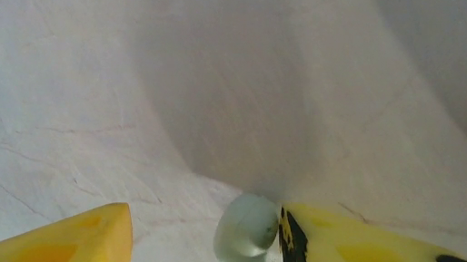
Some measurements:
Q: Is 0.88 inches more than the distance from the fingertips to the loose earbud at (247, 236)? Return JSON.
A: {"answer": true}
